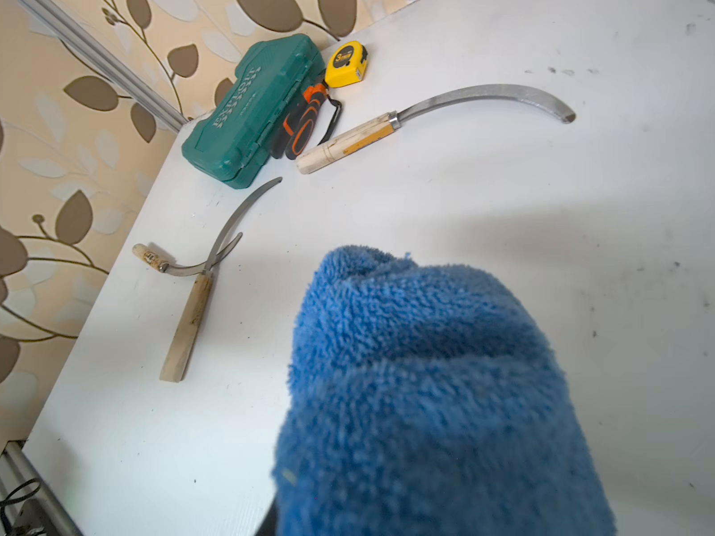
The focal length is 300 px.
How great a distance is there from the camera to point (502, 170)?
0.859 feet

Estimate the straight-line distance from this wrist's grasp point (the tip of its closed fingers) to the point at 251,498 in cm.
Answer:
22.4

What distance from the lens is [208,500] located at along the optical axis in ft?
0.897

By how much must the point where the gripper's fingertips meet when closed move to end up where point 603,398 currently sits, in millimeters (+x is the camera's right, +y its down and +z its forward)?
(141, 19, 82)

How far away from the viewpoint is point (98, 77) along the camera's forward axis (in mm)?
644

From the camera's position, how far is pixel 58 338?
1.965 ft

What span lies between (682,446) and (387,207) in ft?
0.787

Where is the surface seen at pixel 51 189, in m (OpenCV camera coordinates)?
(-0.641, -0.153, 0.583)

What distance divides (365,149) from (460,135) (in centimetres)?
10.9

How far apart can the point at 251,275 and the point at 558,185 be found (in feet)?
1.055

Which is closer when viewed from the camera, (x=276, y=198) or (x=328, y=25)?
(x=276, y=198)

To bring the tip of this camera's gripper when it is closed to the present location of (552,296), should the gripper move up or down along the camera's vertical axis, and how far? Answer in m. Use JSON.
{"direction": "up", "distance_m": 0.031}

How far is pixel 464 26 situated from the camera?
14.28 inches

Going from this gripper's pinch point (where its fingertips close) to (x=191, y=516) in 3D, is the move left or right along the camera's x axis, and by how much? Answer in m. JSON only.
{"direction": "left", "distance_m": 0.151}

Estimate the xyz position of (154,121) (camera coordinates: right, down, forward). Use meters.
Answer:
(-0.535, -0.358, 0.748)

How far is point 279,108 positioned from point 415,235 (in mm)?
309

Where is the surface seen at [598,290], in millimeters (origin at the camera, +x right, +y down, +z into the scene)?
(149, 13, 197)

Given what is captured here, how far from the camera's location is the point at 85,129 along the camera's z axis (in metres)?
0.627

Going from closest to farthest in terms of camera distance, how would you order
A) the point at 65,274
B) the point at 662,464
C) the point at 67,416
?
the point at 662,464 → the point at 67,416 → the point at 65,274

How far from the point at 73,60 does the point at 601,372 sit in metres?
0.993

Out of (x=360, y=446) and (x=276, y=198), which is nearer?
(x=360, y=446)

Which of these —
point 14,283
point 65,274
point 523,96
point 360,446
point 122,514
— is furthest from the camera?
point 65,274

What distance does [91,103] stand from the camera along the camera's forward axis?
63.8 centimetres

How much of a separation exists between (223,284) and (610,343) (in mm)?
388

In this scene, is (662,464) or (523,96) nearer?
(662,464)

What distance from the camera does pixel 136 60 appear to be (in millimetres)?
631

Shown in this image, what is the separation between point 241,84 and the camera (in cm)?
49.7
